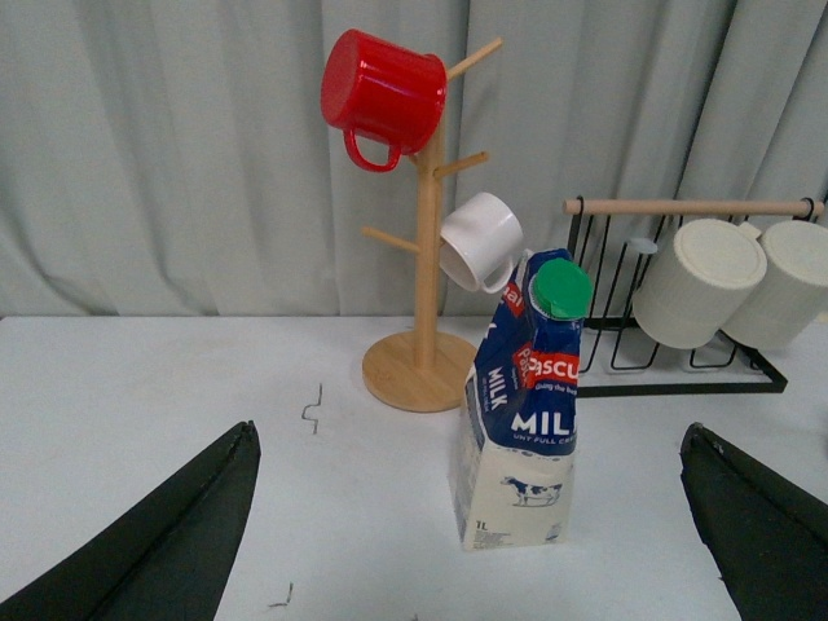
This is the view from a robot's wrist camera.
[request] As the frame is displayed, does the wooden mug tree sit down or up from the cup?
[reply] down
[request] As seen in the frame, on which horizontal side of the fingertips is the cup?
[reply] right
